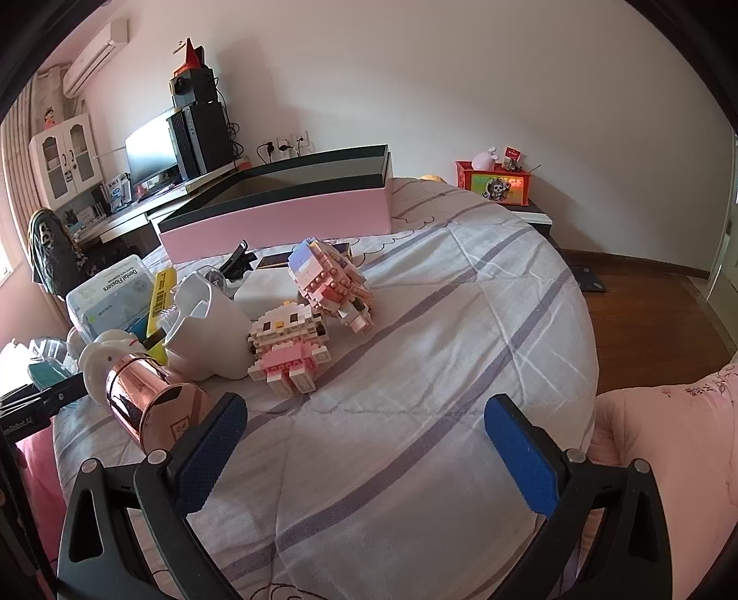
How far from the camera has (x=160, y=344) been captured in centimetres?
15.0

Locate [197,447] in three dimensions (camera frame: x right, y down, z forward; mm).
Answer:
(-53, 42, 73)

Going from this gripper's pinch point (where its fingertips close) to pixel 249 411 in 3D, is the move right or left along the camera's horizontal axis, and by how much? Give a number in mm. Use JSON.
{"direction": "left", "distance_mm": 59}

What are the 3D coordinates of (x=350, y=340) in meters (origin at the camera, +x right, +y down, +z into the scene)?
(-0.007, 0.014, 0.159)

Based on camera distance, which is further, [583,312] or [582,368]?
[583,312]

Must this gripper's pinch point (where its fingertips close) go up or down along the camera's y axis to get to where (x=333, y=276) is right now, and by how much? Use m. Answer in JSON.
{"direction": "up", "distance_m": 0.057}

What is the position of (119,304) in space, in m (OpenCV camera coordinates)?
(-0.204, -0.010, 0.172)

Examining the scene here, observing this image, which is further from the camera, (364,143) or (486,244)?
(364,143)

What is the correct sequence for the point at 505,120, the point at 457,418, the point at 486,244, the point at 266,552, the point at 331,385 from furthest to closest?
the point at 505,120
the point at 486,244
the point at 331,385
the point at 457,418
the point at 266,552

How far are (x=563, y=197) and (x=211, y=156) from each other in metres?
1.856

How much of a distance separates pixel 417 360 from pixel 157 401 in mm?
125

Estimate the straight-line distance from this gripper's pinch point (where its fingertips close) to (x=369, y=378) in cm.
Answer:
1.0

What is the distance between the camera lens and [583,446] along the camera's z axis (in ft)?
0.296

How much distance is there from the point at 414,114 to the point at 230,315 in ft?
4.560

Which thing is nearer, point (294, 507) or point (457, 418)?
point (294, 507)

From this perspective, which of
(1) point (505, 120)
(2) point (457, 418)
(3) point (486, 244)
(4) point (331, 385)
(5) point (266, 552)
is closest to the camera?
(5) point (266, 552)

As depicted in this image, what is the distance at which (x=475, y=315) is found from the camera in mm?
160

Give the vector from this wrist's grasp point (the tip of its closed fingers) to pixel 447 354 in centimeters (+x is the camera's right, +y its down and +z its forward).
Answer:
(4.2, -1.7, 1.2)

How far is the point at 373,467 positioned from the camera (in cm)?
10.2

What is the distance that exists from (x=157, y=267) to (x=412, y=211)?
0.334 m

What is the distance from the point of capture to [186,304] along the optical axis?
0.149 meters

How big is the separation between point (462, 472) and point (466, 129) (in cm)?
146.9

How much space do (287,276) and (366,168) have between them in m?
0.327

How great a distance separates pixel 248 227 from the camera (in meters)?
0.269

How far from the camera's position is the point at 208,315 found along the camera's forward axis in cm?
12.9

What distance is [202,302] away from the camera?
148 mm

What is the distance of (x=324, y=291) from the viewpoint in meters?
0.140
